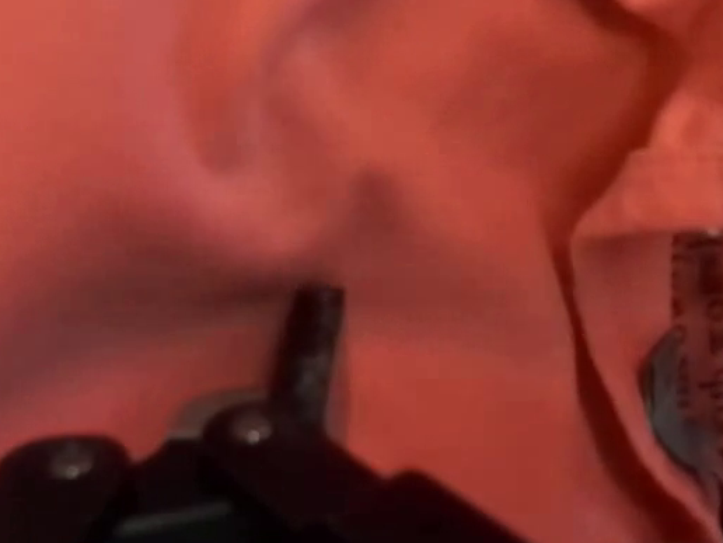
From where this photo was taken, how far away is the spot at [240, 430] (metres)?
Roughly 0.116 metres
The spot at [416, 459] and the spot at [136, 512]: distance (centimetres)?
Roughly 6.4 centimetres
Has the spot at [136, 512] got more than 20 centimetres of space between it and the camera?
Nope
